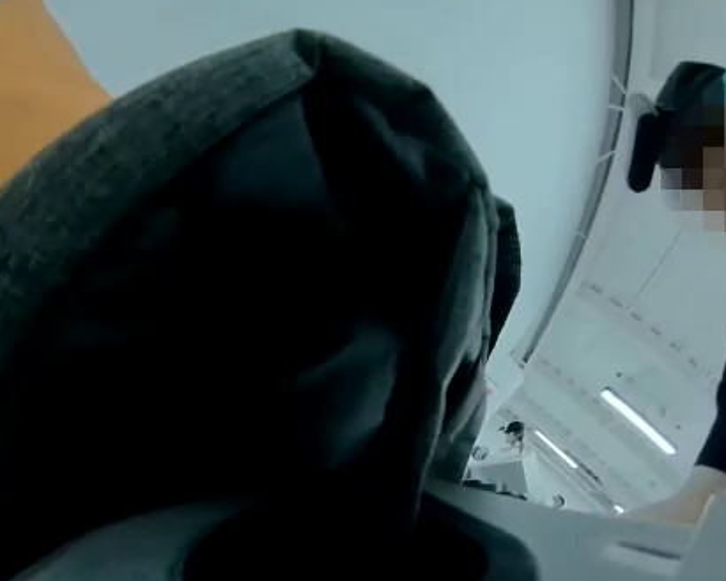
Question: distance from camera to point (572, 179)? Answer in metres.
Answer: about 1.249 metres

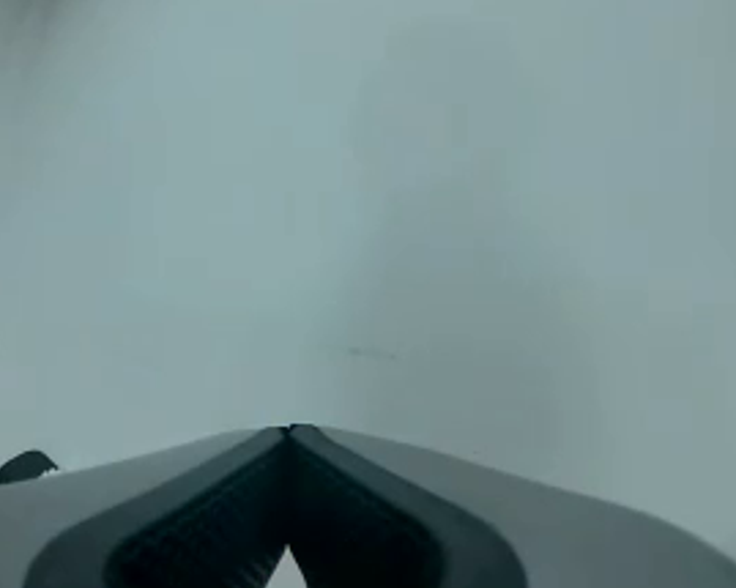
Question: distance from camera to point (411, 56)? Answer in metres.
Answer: about 0.507 metres

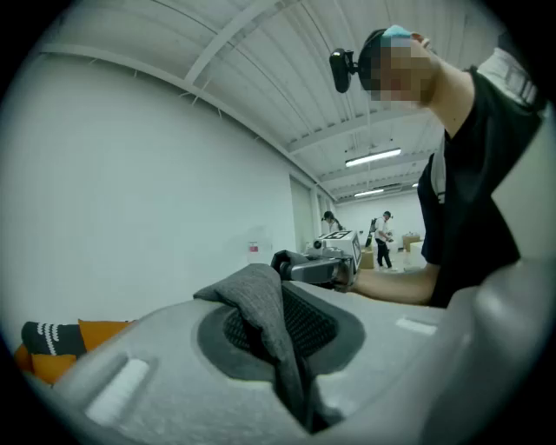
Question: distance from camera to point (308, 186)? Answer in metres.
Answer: about 3.819 metres

